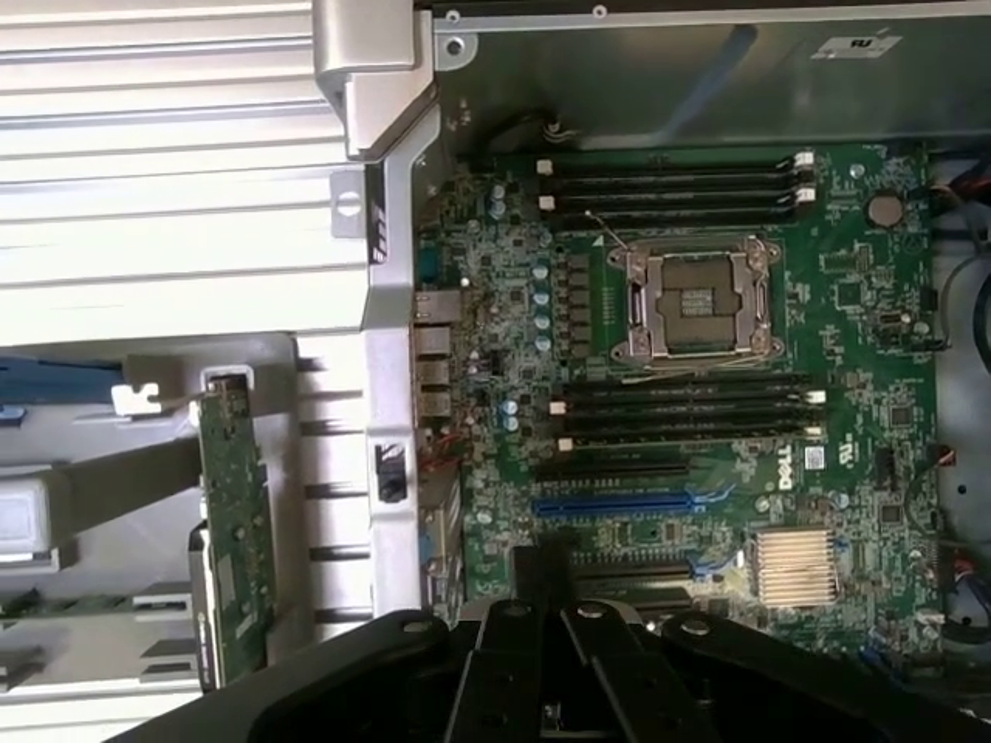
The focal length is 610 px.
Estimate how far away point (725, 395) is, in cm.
35.4
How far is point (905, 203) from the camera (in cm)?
35.6
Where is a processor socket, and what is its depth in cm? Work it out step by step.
Location: (700, 302)
Endpoints: (629, 303), (768, 298)
Span in the image = sqrt((768 - 629)^2 + (303 - 298)^2) = 139 px
Real span ≈ 8.0 cm
Distance from the camera = focal length * real span / span in the image = 610 * 8.0 / 139 = 35.1 cm
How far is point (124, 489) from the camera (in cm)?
29.8
